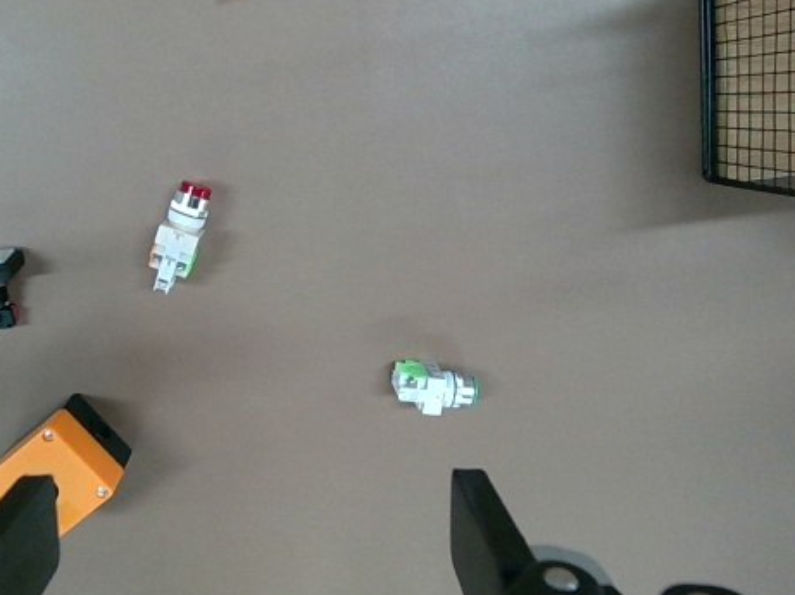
Measured from the fingertips, the orange box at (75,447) is 0.371 meters away.
